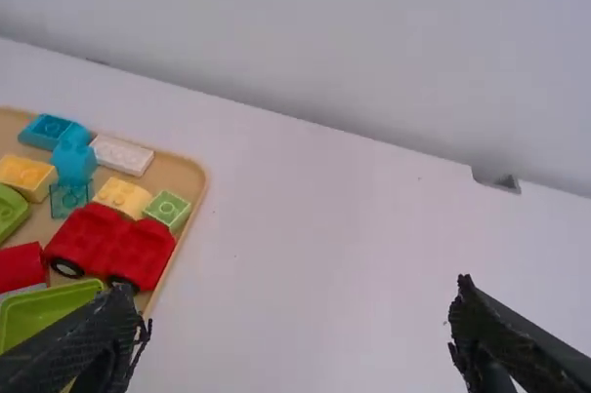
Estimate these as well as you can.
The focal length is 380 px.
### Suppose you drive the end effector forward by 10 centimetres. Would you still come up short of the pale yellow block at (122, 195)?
Yes

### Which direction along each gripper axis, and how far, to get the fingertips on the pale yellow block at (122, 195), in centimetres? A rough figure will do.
16 centimetres left; 11 centimetres down; 24 centimetres forward

